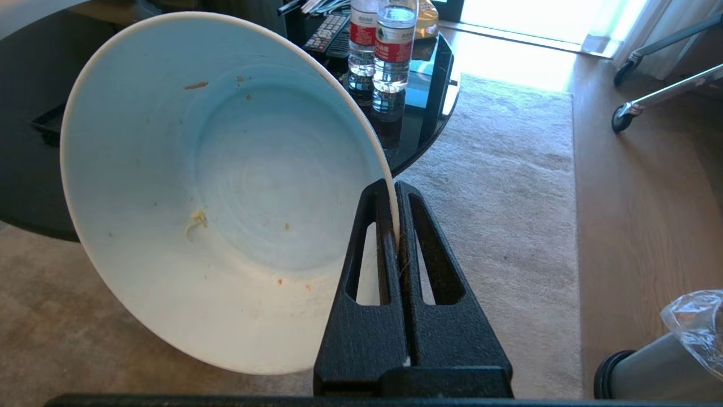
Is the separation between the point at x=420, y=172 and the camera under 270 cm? Yes.
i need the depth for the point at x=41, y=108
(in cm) 59.8 cm.
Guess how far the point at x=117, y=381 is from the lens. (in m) 0.735 m.
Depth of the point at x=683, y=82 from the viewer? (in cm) 115.0 cm.
